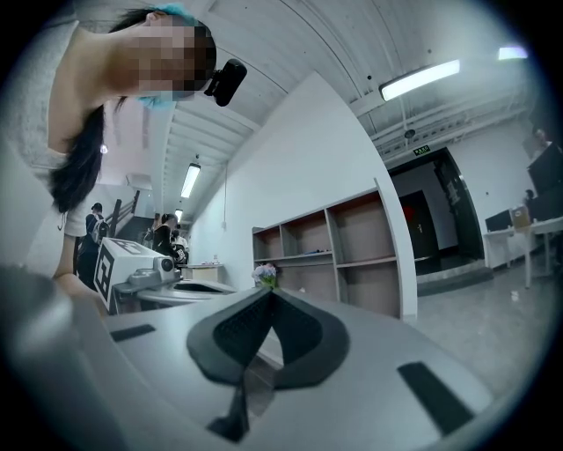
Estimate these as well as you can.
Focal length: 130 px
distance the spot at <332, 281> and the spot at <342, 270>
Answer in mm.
130 millimetres
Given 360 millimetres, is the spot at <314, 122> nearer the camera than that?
no
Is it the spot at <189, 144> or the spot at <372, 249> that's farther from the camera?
the spot at <189, 144>
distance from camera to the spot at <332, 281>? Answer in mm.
672 millimetres
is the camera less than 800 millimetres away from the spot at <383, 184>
yes
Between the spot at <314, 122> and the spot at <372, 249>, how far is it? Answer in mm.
1000 millimetres
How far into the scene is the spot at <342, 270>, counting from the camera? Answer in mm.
581 millimetres
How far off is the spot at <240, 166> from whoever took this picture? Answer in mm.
1744 millimetres
